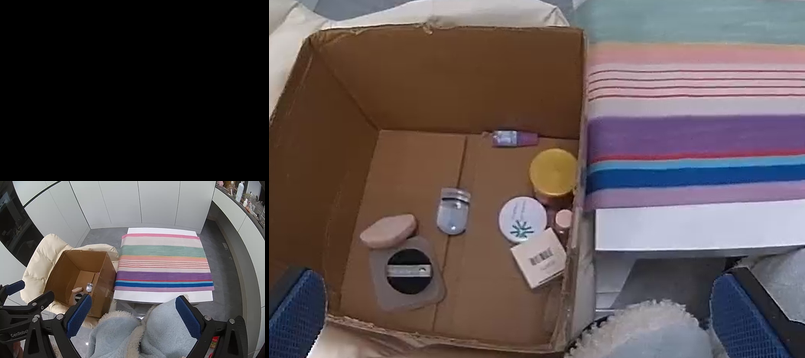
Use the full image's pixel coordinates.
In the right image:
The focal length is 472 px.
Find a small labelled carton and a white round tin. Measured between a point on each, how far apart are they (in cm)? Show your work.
Small labelled carton: pixel (539, 262), depth ≈ 50.2 cm
White round tin: pixel (522, 220), depth ≈ 51.0 cm
Gap in the image plane ≈ 5.0 cm
Depth gap = 51.0 - 50.2 = 0.8 cm
Straight-line distance = sqrt(gap in the image plane^2 + depth gap^2) = sqrt(5.0^2 + 0.8^2) = 5.1 cm
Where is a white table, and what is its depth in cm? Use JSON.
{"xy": [734, 234], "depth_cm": 47.7}
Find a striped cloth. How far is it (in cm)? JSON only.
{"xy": [757, 73], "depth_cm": 55.4}
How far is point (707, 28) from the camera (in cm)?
59.3
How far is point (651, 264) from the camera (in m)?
0.900
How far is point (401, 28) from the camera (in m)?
0.440
